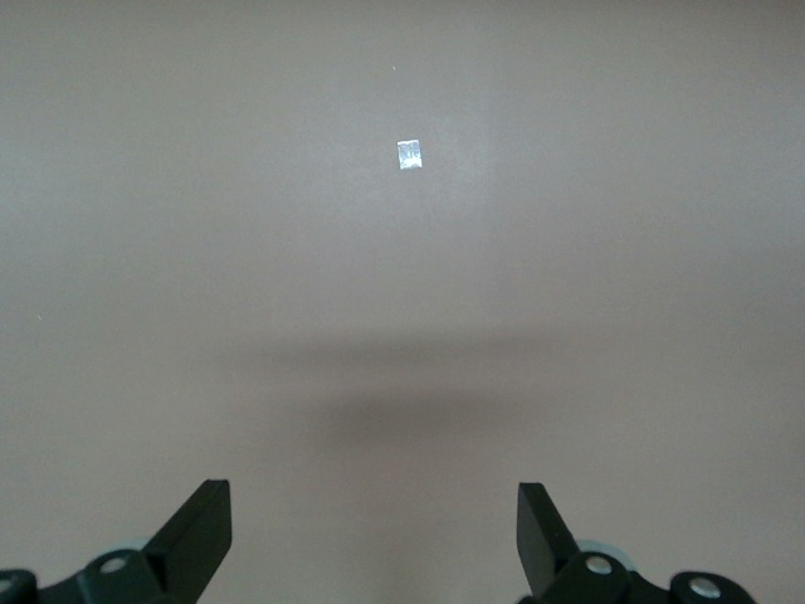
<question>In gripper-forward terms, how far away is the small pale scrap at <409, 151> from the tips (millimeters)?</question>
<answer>386 mm</answer>
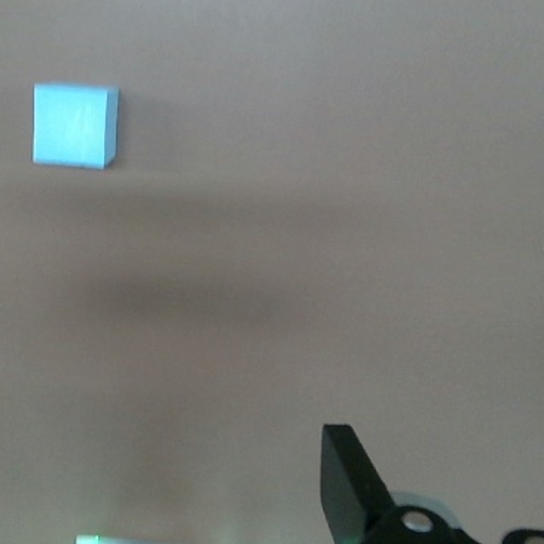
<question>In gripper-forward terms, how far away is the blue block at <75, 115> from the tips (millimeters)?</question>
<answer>310 mm</answer>
